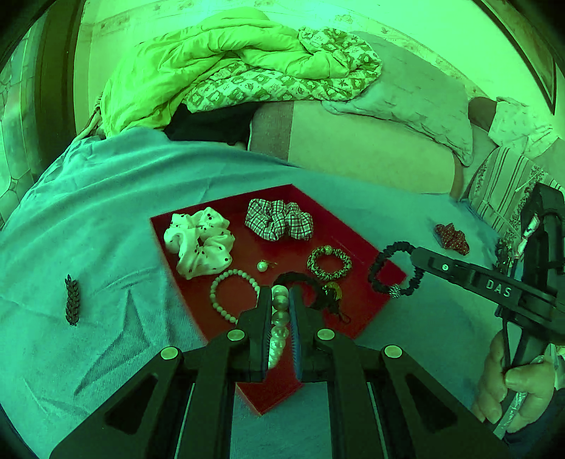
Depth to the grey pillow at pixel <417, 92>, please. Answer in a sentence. The range from the camera to the grey pillow at pixel <417, 92> is 48.4 cm.
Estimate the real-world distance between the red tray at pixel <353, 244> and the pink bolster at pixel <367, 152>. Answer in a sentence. The pink bolster at pixel <367, 152> lies at a distance from the red tray at pixel <353, 244> of about 37.9 cm.
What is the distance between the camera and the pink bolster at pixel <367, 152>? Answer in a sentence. The camera is separated from the pink bolster at pixel <367, 152> by 54.7 cm.
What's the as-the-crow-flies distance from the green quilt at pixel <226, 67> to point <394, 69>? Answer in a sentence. The segment joining the green quilt at pixel <226, 67> and point <394, 69> has a length of 51.0 cm.
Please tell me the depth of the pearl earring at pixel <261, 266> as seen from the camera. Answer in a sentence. The estimated depth of the pearl earring at pixel <261, 266> from the camera is 24.3 cm.
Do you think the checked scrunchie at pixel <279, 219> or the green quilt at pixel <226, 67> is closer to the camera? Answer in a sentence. Between the green quilt at pixel <226, 67> and the checked scrunchie at pixel <279, 219>, the nearer to the camera turns out to be the checked scrunchie.
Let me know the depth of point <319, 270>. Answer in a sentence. From the lens, point <319, 270> is about 25.5 cm away.
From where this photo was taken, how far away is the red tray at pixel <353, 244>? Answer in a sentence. The red tray at pixel <353, 244> appears at a camera distance of 29.8 cm.
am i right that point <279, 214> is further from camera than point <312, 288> Yes.
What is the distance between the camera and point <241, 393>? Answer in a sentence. Along the camera's viewing axis, point <241, 393> is 12.2 cm out.
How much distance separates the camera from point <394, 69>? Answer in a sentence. The camera sees point <394, 69> at a depth of 45.7 cm.
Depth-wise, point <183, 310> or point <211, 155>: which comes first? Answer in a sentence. In this photo, of point <183, 310> and point <211, 155>, the one closer to the camera is point <183, 310>.
